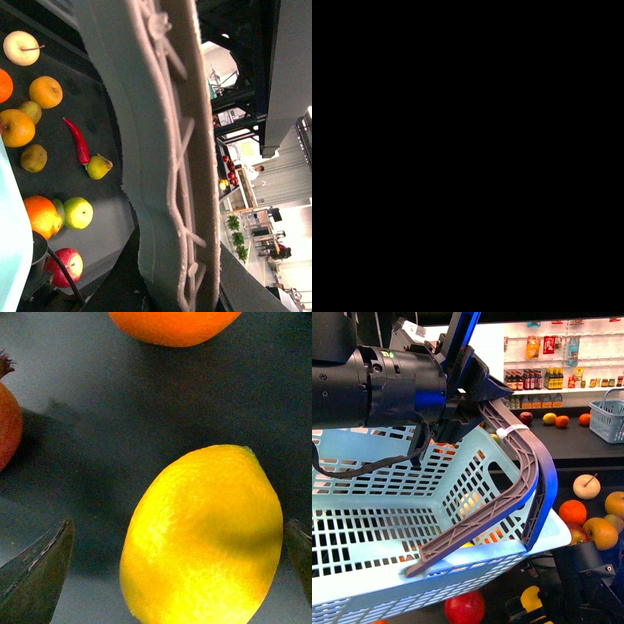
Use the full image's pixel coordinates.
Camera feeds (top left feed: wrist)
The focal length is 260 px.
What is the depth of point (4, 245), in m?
0.236
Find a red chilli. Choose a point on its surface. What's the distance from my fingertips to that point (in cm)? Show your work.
Where the fingertips would meet: pixel (166, 213), depth ≈ 10.2 cm
Red chilli: pixel (77, 140), depth ≈ 76.8 cm
Ahead = object depth - fingertip depth = 76.8 - 10.2 = 66.6 cm
Right of the fingertips ≈ -20.5 cm
Down from the fingertips ≈ -7.4 cm
Straight-line distance = √(ahead² + right² + down²) = √(66.6² + (-20.5)² + (-7.4)²) = 70.1 cm
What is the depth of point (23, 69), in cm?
66.2
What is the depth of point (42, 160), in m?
0.588
